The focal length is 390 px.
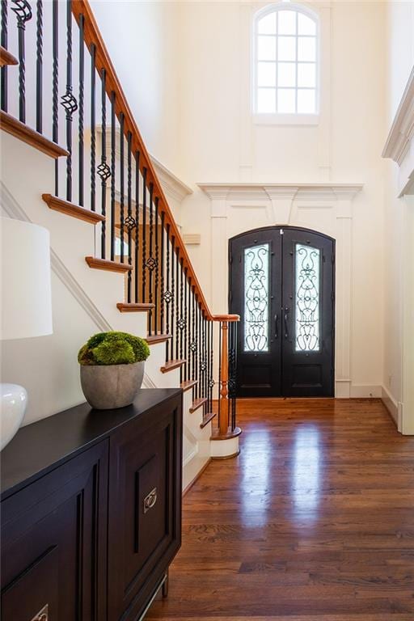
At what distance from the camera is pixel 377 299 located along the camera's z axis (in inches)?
213

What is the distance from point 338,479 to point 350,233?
358 centimetres

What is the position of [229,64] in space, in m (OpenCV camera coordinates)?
(0.31, -3.47, 5.43)

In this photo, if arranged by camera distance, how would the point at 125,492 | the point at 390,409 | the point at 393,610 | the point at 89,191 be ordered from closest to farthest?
1. the point at 125,492
2. the point at 393,610
3. the point at 89,191
4. the point at 390,409

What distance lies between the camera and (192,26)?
5.40m

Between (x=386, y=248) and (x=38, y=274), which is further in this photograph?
(x=386, y=248)

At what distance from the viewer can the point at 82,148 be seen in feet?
5.32

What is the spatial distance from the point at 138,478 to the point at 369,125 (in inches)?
223

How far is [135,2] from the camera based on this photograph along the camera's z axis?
4246 mm

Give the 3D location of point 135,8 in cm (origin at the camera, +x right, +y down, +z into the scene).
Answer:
(-79, -331, 423)

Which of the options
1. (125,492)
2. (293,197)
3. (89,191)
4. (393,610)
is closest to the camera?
(125,492)

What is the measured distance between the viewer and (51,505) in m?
0.96

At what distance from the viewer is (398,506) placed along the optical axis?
2508 mm

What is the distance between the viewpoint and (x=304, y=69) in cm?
549

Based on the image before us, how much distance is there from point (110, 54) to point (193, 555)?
421 cm

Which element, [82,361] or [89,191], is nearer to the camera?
[82,361]

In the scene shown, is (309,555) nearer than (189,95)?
Yes

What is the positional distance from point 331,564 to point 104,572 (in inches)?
51.1

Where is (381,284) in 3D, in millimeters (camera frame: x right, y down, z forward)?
(2429, -366, 5379)

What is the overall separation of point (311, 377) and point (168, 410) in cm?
420

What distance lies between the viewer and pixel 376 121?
5348mm

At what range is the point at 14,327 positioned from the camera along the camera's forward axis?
0.83 meters

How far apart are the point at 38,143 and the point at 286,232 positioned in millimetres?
4482
